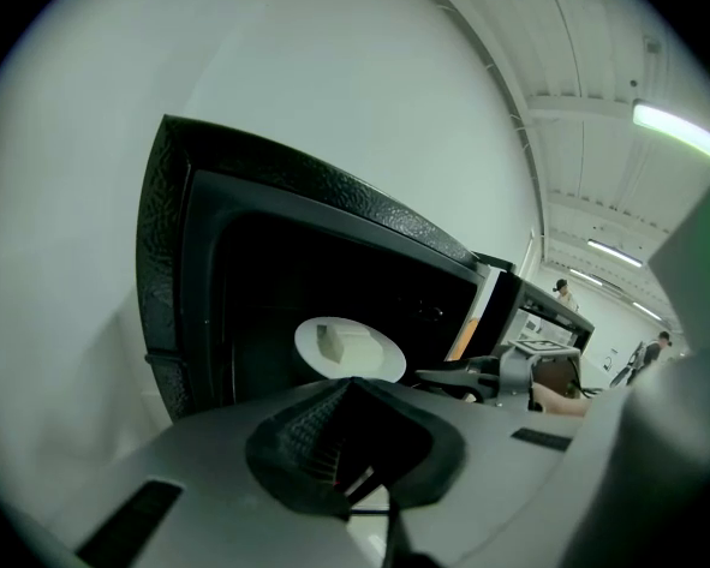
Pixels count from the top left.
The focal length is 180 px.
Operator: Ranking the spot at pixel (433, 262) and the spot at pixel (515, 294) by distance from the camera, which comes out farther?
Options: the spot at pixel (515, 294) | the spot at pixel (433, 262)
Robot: the spot at pixel (515, 294)
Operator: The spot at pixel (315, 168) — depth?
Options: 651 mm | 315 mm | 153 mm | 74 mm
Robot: 74 mm
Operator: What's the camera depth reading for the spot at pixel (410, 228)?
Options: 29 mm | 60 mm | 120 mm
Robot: 120 mm
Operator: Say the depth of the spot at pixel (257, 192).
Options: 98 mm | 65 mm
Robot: 65 mm
